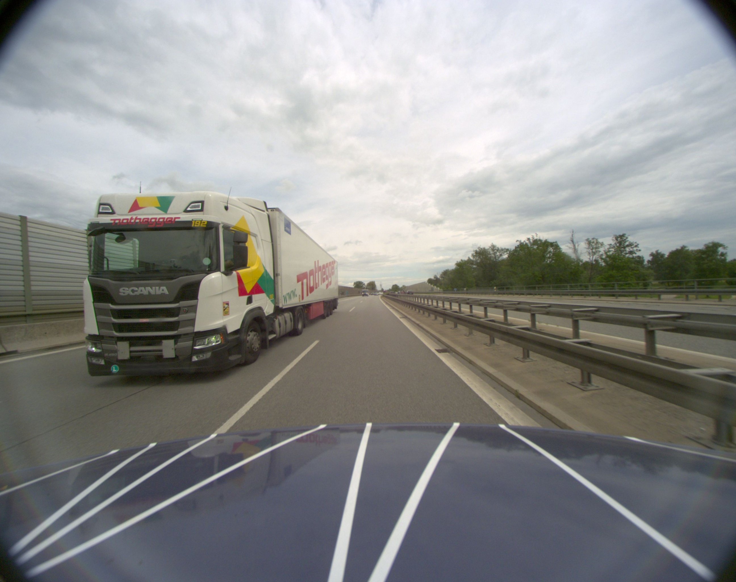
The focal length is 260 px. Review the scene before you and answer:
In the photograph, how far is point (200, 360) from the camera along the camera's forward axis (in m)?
4.48

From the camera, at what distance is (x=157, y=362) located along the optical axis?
178 inches

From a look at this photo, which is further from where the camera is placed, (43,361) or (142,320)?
(43,361)

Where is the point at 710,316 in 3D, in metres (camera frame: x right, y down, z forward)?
(12.60, 0.82, 9.55)

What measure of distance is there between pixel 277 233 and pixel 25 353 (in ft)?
26.3

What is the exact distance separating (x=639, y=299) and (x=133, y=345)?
25.9m

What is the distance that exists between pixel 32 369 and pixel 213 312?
6.10 meters

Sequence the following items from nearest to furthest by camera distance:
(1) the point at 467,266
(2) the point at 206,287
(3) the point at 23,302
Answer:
(2) the point at 206,287
(3) the point at 23,302
(1) the point at 467,266

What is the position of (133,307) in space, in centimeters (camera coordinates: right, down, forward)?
(-412, 24, 450)

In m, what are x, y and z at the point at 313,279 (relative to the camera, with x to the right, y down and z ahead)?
(-2.54, -0.64, 11.61)

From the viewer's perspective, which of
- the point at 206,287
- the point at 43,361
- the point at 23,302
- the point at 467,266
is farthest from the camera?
the point at 467,266

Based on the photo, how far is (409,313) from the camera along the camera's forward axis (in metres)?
16.7

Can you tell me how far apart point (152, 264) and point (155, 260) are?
21 centimetres

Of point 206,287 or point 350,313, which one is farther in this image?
point 350,313

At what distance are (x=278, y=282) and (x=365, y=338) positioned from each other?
3.48m

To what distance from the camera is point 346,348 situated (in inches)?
298

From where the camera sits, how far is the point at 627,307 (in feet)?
44.8

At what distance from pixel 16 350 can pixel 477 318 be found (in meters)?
14.7

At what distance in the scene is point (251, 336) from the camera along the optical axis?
5790mm

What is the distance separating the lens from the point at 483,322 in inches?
358

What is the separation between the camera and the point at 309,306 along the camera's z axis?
11.5 m

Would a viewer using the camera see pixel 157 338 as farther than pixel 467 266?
No

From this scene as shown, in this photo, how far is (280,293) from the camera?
24.3 ft
